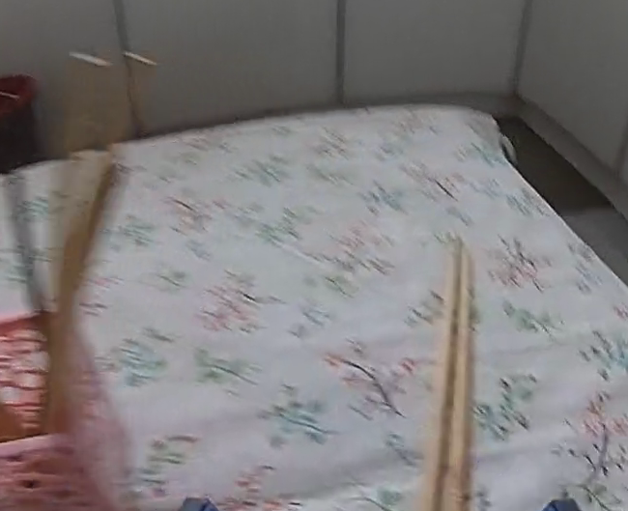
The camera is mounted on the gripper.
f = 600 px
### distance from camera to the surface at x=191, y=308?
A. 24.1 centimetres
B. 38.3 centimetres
B

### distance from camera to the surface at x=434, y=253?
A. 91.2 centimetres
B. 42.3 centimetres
B

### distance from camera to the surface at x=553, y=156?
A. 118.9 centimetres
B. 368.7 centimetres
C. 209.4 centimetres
A

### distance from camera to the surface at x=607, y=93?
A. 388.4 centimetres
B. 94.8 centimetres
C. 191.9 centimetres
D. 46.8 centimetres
B

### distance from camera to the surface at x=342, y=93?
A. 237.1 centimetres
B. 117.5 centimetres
B

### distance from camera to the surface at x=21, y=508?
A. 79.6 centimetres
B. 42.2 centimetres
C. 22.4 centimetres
C

